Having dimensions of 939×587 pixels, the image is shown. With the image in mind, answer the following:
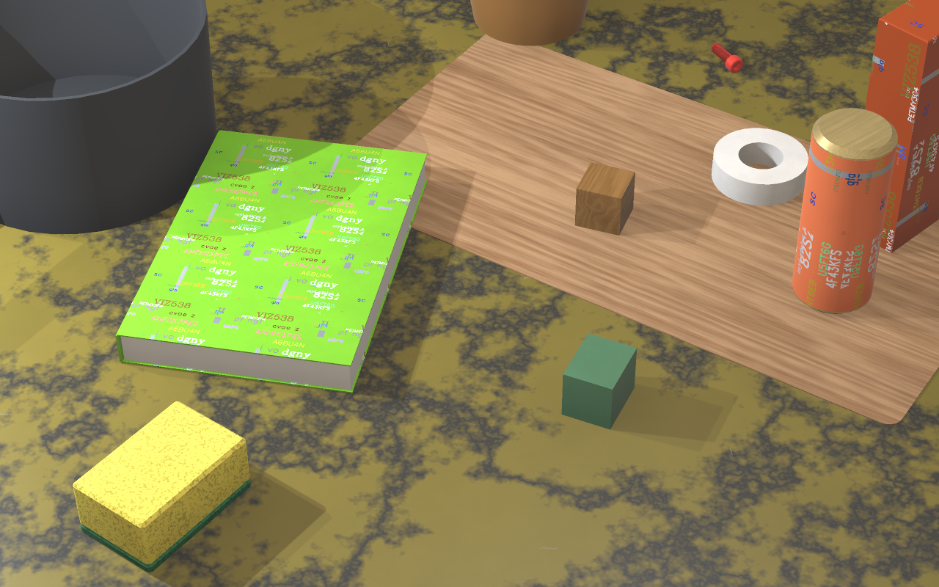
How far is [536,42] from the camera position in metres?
1.527

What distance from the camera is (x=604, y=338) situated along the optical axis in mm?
1218

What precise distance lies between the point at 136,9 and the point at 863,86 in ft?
1.815

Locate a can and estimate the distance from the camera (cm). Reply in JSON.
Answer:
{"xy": [843, 209], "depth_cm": 122.4}

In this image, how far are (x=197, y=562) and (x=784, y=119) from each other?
586mm

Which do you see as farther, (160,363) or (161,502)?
(160,363)

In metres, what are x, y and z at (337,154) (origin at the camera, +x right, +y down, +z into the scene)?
(-0.094, -0.099, 1.382)

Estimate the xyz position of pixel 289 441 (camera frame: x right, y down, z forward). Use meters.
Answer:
(-0.111, 0.091, 1.200)

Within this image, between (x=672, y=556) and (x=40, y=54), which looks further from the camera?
(x=40, y=54)

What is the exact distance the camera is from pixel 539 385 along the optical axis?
4.055 feet

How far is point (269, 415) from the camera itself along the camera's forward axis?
1.217 metres

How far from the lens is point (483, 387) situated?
1.235m

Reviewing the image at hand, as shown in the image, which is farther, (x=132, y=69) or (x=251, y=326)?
(x=132, y=69)

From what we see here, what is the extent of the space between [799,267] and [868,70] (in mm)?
288

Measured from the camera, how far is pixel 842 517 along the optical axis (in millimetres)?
1148

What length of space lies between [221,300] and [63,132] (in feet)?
0.525

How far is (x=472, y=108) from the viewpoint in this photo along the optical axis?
4.809 feet

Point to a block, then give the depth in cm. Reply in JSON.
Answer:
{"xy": [598, 381], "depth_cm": 118.9}

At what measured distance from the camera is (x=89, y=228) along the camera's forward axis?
1354 millimetres
